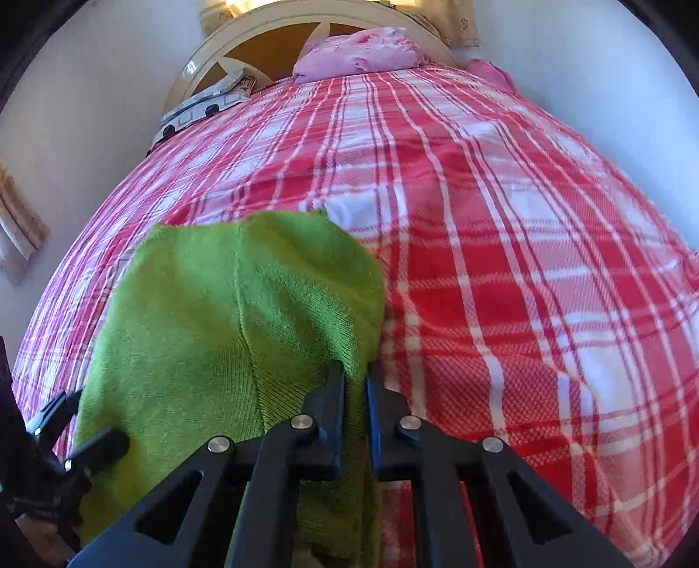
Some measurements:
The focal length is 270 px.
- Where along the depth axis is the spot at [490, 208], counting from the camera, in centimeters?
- 19 centimeters
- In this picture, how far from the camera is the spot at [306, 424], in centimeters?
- 7 centimeters
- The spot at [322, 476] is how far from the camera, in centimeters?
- 6 centimeters
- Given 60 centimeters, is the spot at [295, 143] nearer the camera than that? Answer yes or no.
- Yes
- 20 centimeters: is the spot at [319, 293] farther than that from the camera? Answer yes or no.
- No
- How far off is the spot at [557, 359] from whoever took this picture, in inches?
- 5 inches
